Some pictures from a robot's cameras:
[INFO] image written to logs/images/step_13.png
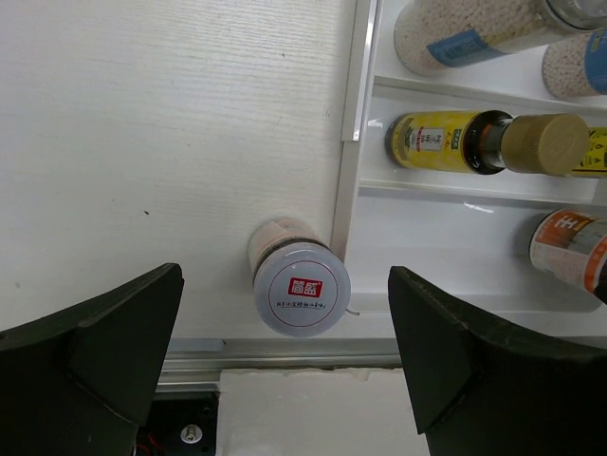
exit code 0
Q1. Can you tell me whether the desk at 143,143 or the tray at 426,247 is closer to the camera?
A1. The desk is nearer.

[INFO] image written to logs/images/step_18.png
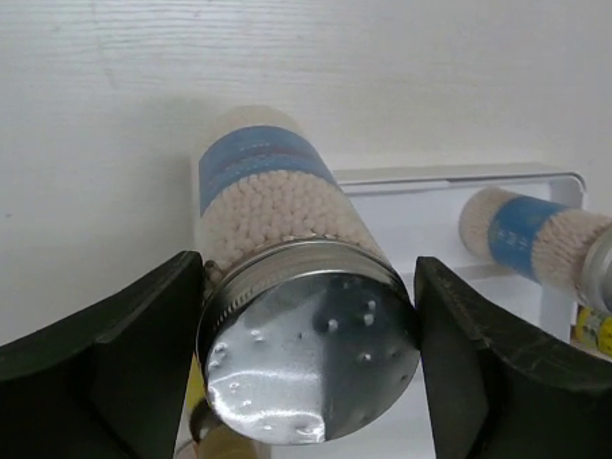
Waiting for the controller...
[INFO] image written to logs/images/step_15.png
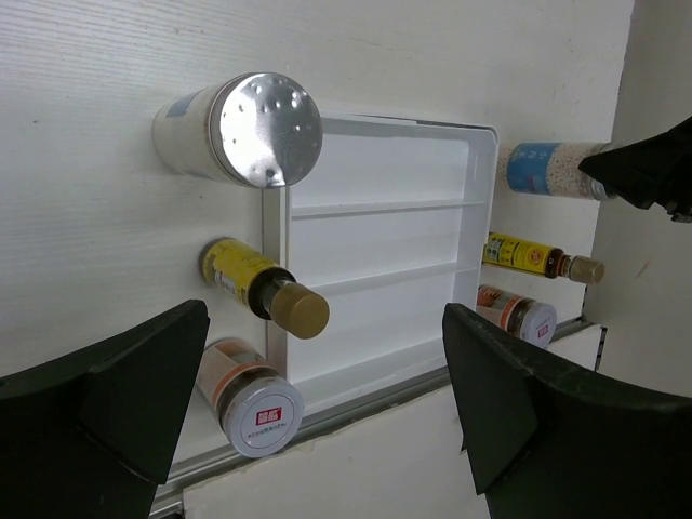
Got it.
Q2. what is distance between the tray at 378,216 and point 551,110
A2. ~338 mm

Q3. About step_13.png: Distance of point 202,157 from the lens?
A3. Its depth is about 293 mm.

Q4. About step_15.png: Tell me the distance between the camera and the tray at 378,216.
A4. The camera is 449 mm from the tray at 378,216.

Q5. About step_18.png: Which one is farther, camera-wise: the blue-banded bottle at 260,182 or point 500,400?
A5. I'd go with the blue-banded bottle at 260,182.

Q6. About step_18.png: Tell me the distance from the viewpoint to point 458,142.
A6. Its depth is about 428 mm.

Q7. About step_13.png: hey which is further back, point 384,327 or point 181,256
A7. The farther one is point 384,327.

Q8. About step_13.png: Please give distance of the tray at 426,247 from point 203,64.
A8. They're about 244 mm apart.

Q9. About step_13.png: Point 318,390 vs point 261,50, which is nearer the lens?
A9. The closer one is point 261,50.

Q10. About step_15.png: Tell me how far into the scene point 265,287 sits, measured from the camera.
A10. Somewhere near 274 mm.

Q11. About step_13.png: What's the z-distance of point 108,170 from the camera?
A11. Close to 283 mm.

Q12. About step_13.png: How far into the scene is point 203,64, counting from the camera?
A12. Approximately 278 mm.

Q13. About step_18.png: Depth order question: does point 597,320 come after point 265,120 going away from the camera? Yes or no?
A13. yes

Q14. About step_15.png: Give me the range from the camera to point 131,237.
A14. The depth is 323 mm.

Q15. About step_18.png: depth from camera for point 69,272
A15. I'd estimate 368 mm.

